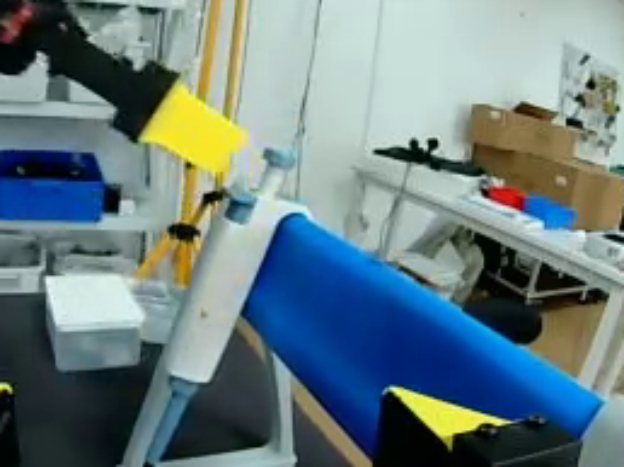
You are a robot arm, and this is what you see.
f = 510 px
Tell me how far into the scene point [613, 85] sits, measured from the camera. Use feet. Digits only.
13.7
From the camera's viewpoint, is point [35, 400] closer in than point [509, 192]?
yes
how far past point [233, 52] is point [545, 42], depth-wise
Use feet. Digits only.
5.1
